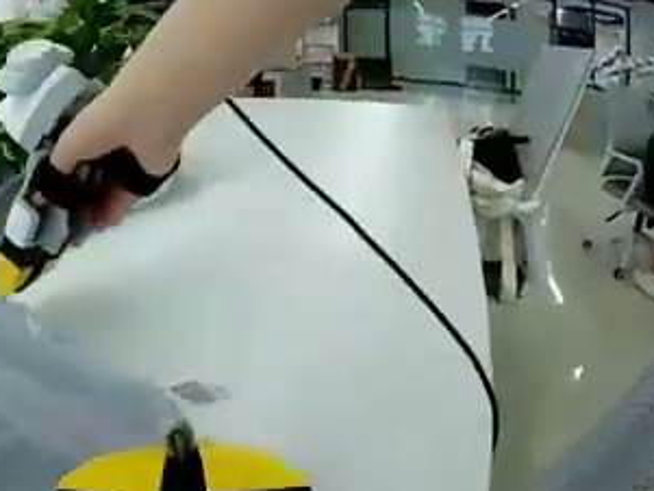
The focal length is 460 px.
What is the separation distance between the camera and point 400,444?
24.1 centimetres

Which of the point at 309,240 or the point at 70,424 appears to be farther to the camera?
the point at 309,240

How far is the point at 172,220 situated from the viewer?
0.52 m

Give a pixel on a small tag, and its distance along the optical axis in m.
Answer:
[198,394], 0.263 m

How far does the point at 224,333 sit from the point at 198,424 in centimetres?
9.2

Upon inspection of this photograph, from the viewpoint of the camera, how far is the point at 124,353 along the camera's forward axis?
29.1cm

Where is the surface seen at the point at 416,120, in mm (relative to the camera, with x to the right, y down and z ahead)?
(259, -337, 1233)

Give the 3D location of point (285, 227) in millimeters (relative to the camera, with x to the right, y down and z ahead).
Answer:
(-46, -20, 510)

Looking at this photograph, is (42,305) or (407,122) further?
(407,122)

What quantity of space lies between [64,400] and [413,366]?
22.9cm

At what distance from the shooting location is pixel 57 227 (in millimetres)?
276

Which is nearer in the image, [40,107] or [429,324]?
[40,107]

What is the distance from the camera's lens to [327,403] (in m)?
0.27

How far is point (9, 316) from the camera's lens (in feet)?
1.02

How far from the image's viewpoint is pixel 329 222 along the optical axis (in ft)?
1.74

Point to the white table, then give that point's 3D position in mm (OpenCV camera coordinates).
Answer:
(324,335), at (0, 65, 333)

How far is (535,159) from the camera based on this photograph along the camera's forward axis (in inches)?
37.09

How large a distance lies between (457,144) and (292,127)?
15.43 inches

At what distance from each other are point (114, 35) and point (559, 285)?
2.08 m

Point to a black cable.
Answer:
(387, 259)
